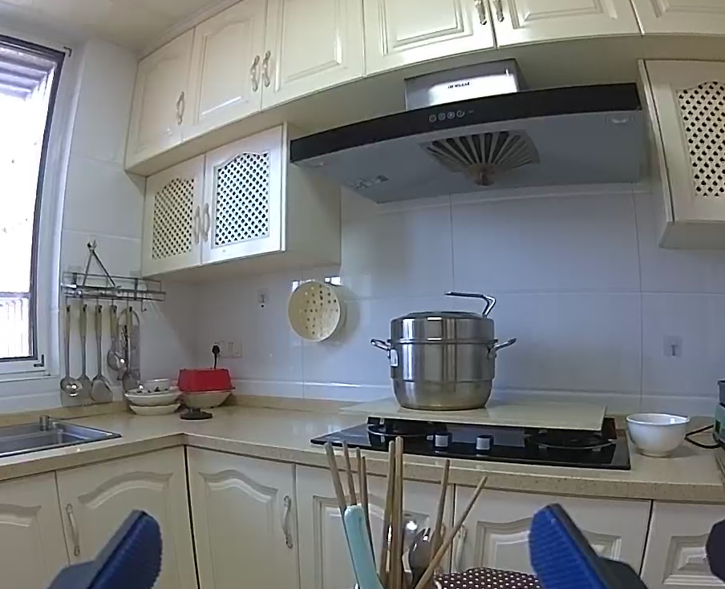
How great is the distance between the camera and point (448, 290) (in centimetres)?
158.4

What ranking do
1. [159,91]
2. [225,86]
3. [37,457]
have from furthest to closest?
1. [159,91]
2. [225,86]
3. [37,457]

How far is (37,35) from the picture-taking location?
1.503 meters

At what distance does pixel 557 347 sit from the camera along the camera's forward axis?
1.394 meters

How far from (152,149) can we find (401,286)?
3.557 ft

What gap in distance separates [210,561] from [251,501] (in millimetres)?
298

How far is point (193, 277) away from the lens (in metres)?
1.940

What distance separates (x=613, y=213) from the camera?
1.341m

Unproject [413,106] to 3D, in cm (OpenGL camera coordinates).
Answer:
(13.9, 51.5, -127.5)

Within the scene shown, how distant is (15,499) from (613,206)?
1765 millimetres

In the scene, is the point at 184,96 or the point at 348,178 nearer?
the point at 348,178

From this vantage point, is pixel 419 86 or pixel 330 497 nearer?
pixel 330 497

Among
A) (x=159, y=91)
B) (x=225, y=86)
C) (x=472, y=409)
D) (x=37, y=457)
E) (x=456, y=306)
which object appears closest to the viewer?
(x=37, y=457)

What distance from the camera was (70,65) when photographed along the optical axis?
5.430 ft

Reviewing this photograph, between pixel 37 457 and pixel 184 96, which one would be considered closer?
pixel 37 457

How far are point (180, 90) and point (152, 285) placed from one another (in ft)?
2.641

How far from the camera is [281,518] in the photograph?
1.143 meters

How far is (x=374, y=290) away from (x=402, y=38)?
85.3 cm

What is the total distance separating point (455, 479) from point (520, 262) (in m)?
0.777

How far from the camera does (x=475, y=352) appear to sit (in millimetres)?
1209

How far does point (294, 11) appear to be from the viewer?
4.764 feet

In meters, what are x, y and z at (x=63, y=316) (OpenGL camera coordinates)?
(-1.073, -0.043, -1.558)

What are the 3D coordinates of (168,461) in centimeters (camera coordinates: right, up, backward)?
(-55.0, -46.1, -126.7)
